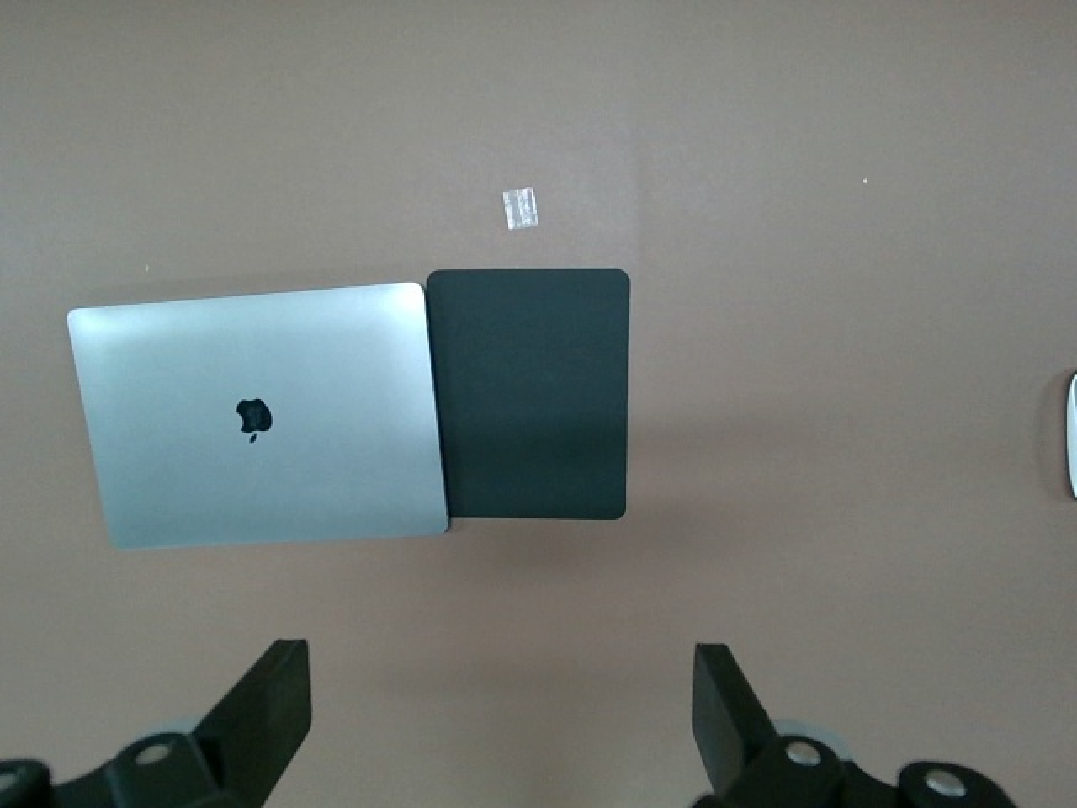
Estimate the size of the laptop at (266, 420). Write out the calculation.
Real span ≈ 29.8 cm
Edge pixels: (90, 434), (434, 407)
Span in the image = sqrt((434 - 90)^2 + (434 - 407)^2) = 345 px
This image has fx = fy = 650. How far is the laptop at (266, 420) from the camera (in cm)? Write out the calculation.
Distance = focal length * real span / span in the image = 650 * 29.8 / 345 = 56.1 cm
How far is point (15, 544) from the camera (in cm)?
58.4
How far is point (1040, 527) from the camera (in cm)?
53.2
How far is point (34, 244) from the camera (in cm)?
53.4
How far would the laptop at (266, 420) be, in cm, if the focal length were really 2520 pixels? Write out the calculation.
Distance = focal length * real span / span in the image = 2520 * 29.8 / 345 = 217.7 cm
